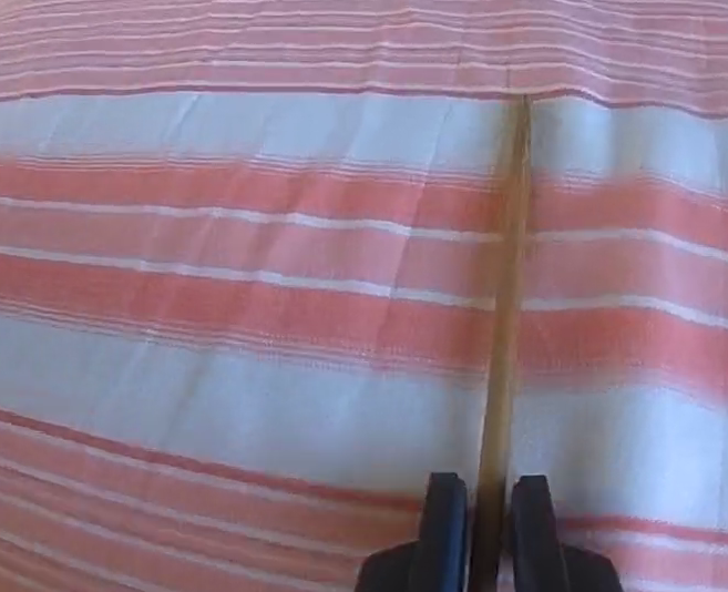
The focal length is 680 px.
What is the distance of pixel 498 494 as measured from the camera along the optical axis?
0.122m

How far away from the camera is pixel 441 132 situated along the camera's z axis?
173 mm

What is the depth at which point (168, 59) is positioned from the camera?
21.3cm

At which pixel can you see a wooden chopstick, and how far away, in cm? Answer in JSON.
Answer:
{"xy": [501, 322], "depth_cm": 14.2}

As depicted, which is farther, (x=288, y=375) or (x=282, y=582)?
(x=288, y=375)

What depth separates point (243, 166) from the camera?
0.591 ft

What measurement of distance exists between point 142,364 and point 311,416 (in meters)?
0.045

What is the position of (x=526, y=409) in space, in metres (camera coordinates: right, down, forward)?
(0.032, 0.023, 0.131)

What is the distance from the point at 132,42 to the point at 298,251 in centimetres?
12.2

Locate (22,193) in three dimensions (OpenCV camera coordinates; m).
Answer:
(-0.109, -0.032, 0.195)

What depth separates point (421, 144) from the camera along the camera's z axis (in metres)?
0.172

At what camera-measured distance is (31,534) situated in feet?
0.452

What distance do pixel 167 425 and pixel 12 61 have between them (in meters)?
0.182

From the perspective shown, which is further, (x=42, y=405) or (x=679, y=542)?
(x=42, y=405)

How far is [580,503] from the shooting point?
118 millimetres

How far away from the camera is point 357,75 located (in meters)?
0.190

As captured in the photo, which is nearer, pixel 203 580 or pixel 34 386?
pixel 203 580

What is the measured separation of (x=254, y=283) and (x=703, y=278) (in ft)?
0.336
